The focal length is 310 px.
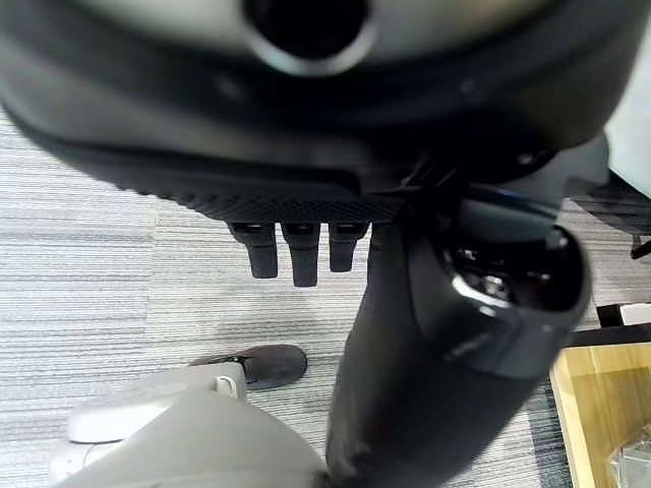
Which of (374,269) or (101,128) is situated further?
(374,269)

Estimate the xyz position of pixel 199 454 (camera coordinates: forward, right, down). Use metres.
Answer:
(0.111, -0.050, 0.071)

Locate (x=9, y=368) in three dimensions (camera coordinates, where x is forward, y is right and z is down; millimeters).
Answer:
(469, -511, 173)

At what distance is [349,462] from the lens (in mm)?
101

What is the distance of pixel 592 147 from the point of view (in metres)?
0.061

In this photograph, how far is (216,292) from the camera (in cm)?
53.0

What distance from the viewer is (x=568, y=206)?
665 millimetres

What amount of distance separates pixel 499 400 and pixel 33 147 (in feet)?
2.481

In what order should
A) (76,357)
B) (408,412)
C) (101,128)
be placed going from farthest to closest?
(76,357)
(408,412)
(101,128)

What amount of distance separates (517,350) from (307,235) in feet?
0.280

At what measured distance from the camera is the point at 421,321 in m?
0.063

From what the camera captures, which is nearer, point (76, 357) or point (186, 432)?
point (186, 432)

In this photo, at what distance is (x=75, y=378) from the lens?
0.480 m

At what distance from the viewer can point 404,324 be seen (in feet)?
0.219

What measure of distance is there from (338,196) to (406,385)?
0.046 metres

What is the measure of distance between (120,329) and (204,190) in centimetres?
55.8

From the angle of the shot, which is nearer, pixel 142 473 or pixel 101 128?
pixel 101 128

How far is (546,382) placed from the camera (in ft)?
1.980

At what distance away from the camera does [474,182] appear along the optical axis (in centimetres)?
6.0

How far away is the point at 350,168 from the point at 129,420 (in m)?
0.216

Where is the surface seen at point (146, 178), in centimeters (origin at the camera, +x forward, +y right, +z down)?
(6.1, -3.8, -1.5)

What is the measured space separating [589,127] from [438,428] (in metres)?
0.072

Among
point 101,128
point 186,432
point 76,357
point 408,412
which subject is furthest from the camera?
point 76,357
